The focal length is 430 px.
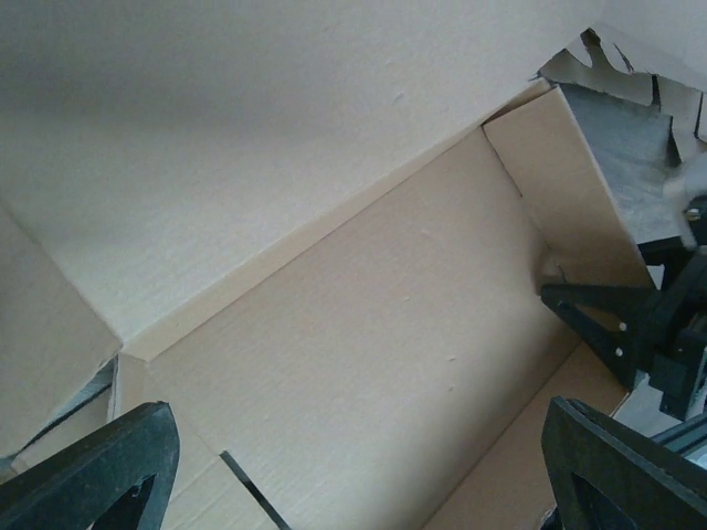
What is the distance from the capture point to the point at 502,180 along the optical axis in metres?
0.302

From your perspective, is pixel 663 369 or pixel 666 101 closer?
pixel 663 369

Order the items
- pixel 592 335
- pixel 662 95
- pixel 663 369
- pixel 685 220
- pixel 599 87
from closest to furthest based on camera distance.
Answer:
1. pixel 685 220
2. pixel 663 369
3. pixel 592 335
4. pixel 599 87
5. pixel 662 95

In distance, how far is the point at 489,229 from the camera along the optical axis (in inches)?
11.71

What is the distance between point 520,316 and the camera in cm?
30.9

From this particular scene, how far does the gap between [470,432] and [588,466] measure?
0.228 m

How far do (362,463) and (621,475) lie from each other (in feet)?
0.685

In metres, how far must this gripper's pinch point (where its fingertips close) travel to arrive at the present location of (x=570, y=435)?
0.042

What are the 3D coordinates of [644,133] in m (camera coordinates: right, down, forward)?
(0.279, -0.132, 0.417)

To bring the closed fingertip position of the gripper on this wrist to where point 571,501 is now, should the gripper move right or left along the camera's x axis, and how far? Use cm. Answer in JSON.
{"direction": "right", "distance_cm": 4.1}

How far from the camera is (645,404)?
0.521 m

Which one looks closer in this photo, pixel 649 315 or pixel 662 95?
pixel 649 315

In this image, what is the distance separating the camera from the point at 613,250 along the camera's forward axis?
278 mm

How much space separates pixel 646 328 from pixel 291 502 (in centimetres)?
21.4

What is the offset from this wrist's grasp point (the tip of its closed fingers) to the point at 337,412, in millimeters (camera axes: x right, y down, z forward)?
(-12, 48, 153)

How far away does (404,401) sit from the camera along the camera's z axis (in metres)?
0.268

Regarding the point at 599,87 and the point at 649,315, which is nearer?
the point at 649,315

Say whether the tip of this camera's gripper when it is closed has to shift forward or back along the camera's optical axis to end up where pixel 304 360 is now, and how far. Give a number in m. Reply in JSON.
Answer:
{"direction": "forward", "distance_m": 0.143}

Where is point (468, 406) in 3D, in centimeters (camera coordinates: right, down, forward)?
(7.4, 9.3, 29.0)

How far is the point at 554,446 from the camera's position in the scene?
0.299ft

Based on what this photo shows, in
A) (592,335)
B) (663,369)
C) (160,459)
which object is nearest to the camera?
(160,459)

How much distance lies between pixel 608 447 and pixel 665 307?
197 millimetres

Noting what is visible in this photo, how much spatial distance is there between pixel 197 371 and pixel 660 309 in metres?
0.241

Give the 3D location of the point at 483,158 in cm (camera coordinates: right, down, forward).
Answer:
(8.5, -7.5, 29.4)

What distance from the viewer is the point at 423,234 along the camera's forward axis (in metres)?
0.272

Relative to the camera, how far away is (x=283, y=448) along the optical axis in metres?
0.233

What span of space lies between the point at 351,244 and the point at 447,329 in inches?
3.47
